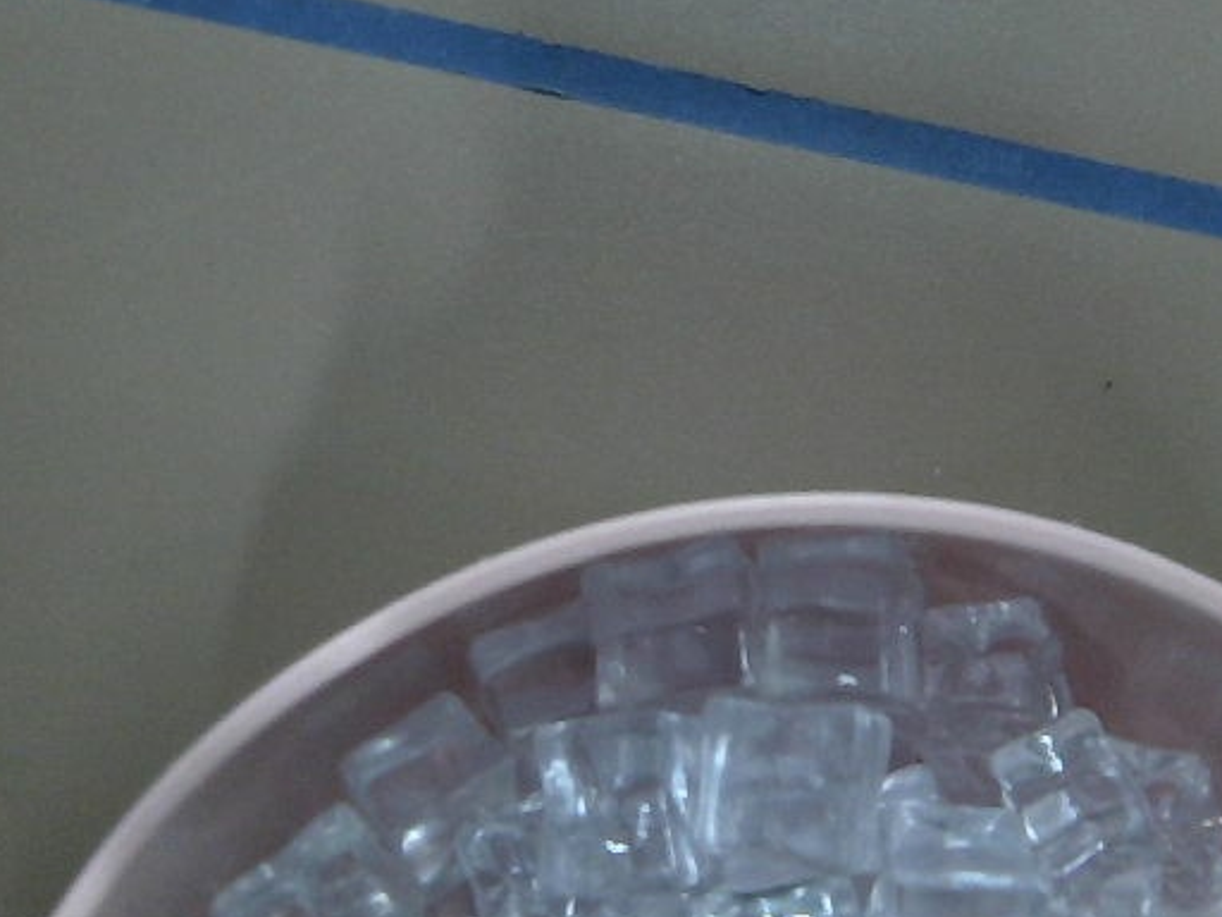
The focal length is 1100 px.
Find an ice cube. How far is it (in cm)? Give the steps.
Location: (795, 772)
Edges: (786, 883), (797, 704)
Apparent size = √((797 - 786)² + (883 - 704)²) = 179 px
Physical size ≈ 2.6 cm
Depth = focal length × physical size / apparent size = 1100 × 2.6 / 179 = 16.0 cm
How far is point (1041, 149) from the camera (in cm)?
22.0
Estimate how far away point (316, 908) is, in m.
0.17
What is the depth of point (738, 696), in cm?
15.9
